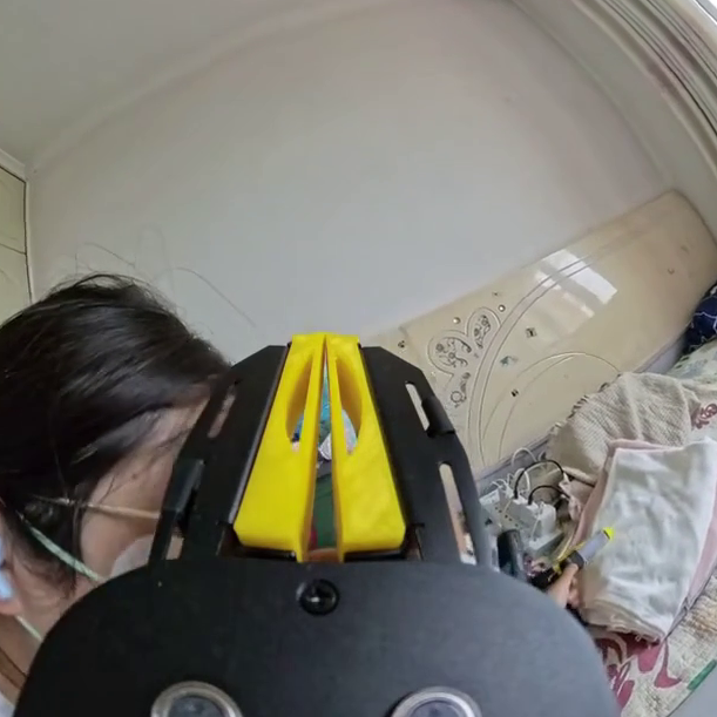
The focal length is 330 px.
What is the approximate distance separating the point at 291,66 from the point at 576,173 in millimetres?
2212

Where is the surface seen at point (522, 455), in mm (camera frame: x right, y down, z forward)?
(887, 520, 1625)

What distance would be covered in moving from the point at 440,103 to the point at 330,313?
5.550 feet

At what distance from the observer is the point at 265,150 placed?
1743 mm

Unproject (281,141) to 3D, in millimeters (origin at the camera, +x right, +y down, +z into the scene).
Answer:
(-458, -1358, 1754)

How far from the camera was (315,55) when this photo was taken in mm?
1764

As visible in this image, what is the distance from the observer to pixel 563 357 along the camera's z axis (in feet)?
5.581

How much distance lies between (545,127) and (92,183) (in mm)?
3350

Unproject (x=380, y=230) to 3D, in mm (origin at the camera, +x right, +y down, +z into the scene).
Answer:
(140, -742, 1835)

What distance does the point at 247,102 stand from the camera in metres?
1.710

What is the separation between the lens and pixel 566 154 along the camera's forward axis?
193.2 centimetres

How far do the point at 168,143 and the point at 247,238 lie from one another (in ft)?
3.090

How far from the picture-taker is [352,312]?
71.96 inches

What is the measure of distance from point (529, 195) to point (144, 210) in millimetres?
2521

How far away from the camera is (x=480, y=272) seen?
1.869 m

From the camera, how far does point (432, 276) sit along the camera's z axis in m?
1.854

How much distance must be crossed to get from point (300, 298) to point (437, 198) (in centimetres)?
103.5

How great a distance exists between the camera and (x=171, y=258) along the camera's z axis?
170.7cm
